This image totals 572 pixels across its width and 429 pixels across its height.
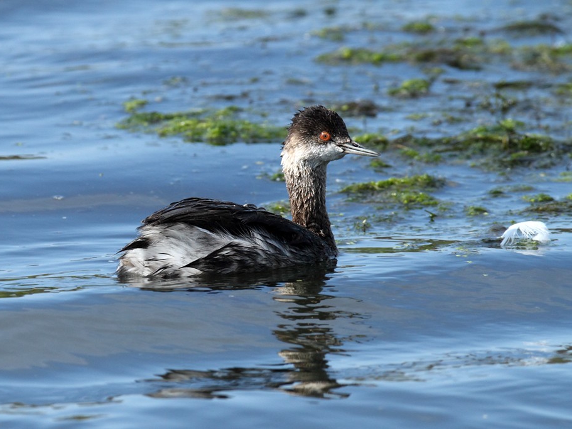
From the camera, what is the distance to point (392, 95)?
577 inches

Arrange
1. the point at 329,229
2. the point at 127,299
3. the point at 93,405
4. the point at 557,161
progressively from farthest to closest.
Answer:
the point at 557,161
the point at 329,229
the point at 127,299
the point at 93,405

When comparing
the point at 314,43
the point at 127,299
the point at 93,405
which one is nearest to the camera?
the point at 93,405

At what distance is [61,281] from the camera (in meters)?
7.64

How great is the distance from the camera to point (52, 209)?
9.95 metres

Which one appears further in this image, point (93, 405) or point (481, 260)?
point (481, 260)

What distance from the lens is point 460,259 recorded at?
819 centimetres

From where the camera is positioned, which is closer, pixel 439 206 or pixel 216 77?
pixel 439 206

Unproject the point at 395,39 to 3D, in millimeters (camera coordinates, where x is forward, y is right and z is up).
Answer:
(18232, 2045, 3280)

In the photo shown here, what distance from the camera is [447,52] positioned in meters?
17.0

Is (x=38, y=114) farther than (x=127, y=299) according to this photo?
Yes

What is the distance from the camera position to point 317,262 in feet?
26.9

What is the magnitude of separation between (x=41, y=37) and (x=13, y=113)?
5.02m

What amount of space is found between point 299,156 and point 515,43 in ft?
35.1

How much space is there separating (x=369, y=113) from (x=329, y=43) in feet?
15.2

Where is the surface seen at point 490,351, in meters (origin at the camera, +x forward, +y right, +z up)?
(6.31, 1.32, -0.89)

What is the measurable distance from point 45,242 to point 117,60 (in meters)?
8.14

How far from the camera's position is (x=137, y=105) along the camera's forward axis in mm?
13935

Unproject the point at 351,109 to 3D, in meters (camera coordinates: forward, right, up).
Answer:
(13.65, 0.91, 1.47)

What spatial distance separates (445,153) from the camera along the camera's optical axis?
1194 centimetres

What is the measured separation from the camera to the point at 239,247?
25.1 ft

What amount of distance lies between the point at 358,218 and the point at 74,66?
8.03 metres

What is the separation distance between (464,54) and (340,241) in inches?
354
